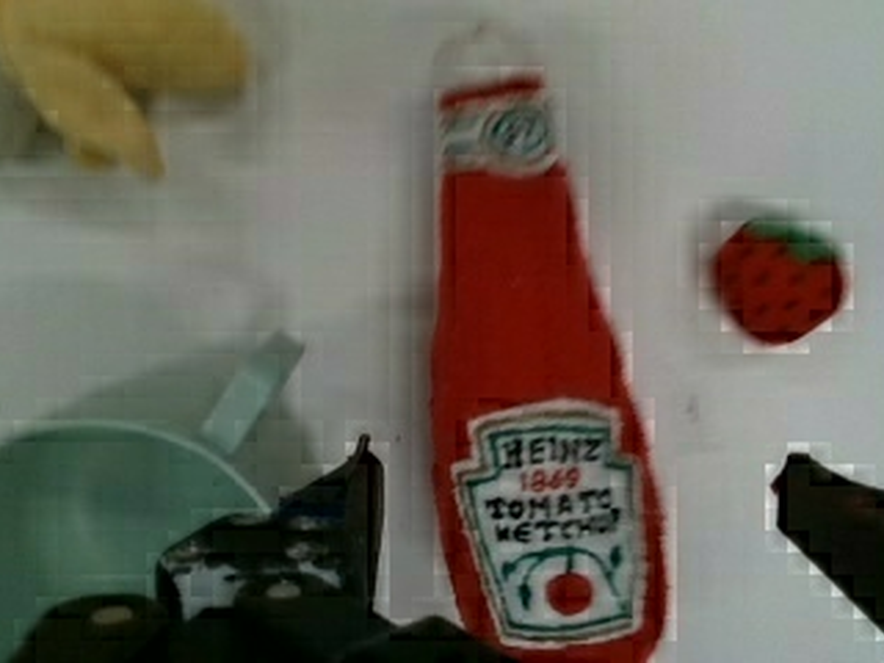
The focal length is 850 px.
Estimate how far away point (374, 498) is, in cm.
14.2
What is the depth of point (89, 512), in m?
0.288
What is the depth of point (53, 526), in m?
0.285
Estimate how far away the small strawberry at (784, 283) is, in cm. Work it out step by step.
Physical span ≈ 4.0 cm
Edge pixels: (735, 234), (821, 320)
Span in the image = √((821 − 735)² + (320 − 234)²) = 122 px
Depth = focal length × physical span ÷ span in the image = 850 × 4.0 ÷ 122 = 27.9 cm
